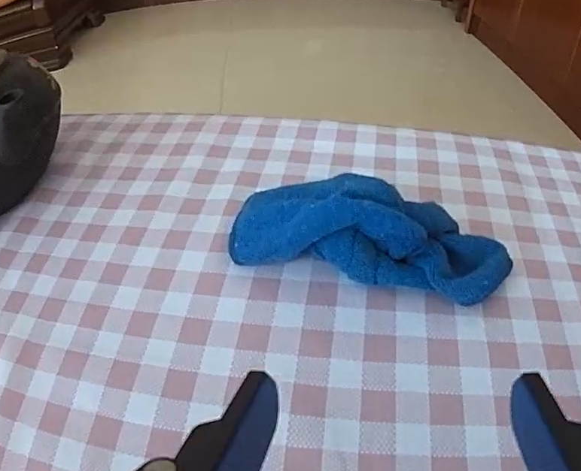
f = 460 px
Measured in 3D, the distance from point (414, 23) to point (446, 227) is 78.5 inches.
The estimated depth of point (252, 140) from the camera is 12.9 inches.
The picture puts point (479, 143) at a depth of 12.5 inches.
As far as I can tell, point (17, 111) is 9.4 inches from the camera.
